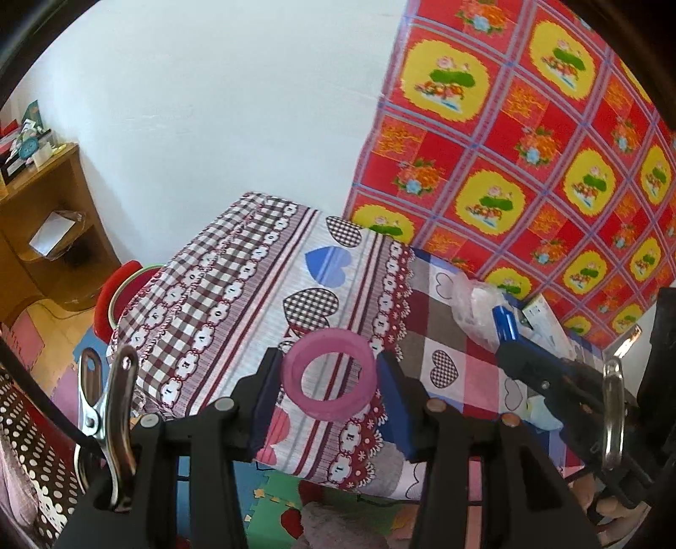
How far off is point (x=134, y=231) from whoever took this picture?
73.8 centimetres

Say the depth of point (x=138, y=265).
66.5 centimetres

Please give distance of point (x=263, y=116) from point (x=138, y=265).
62.3 centimetres

Where along the depth axis is point (x=263, y=116), counting from the camera?
35.6 centimetres

Which one's further back, point (x=208, y=93) or point (x=519, y=283)?
point (x=519, y=283)

